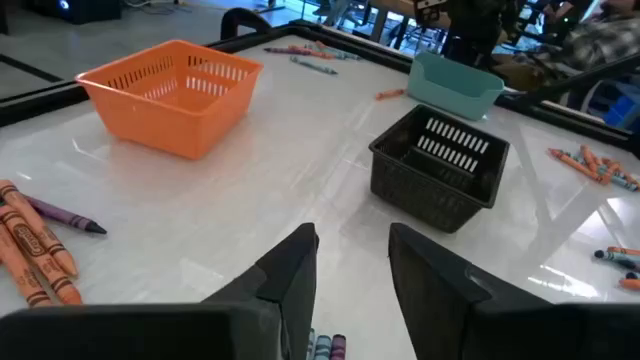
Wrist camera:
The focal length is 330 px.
**To bring the purple crayon at (x=47, y=210) to the black basket at (x=438, y=159), should the robot move it toward the left or the right side of the image?**
right

**Imagine the robot picked up the black basket at (x=438, y=159) and placed it at the purple crayon at (x=47, y=210). Would it have moved the object closer to the camera or farther from the camera?**
closer

**Of the two objects the orange crayon at (x=10, y=194) and the orange basket at (x=170, y=94), which is at the greater distance from the gripper's fingertips?**
the orange basket

**To place the orange basket at (x=170, y=94) at the black basket at (x=438, y=159), would a person move it down or up in the picture?**
down

